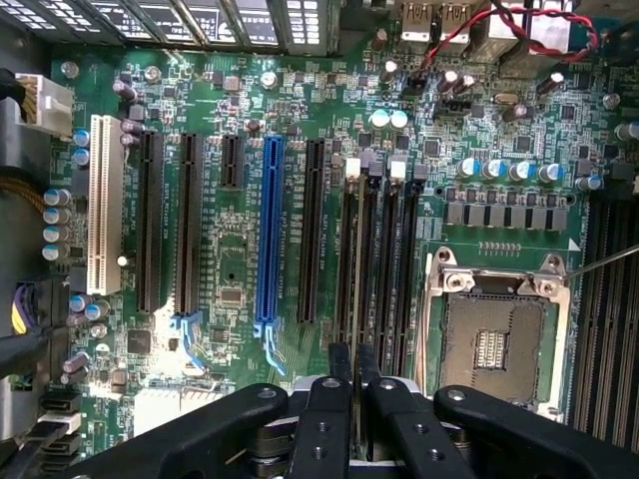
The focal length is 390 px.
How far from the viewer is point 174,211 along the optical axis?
19.7 centimetres

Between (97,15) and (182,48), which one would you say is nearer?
(97,15)

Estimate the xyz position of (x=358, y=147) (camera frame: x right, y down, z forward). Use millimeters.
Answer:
(20, -48, 195)

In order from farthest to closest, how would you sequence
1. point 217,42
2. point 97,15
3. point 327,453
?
point 217,42 → point 97,15 → point 327,453

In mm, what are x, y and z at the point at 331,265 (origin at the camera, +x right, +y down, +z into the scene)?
(7, 11, 199)

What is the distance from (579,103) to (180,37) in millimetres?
201

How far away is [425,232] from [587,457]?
0.132 metres

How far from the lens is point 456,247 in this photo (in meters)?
0.198

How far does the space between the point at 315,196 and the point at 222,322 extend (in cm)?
8.0

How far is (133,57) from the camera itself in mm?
193

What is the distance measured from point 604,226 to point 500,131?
0.070 meters

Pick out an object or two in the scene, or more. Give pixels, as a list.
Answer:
- thin dark green ram [357, 269]

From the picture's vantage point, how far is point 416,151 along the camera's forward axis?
19.5cm

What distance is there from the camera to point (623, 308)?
0.652 feet

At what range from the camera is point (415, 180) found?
0.178 m

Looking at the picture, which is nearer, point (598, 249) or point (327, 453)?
point (327, 453)

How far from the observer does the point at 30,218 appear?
19.2cm

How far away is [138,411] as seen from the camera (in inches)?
7.69
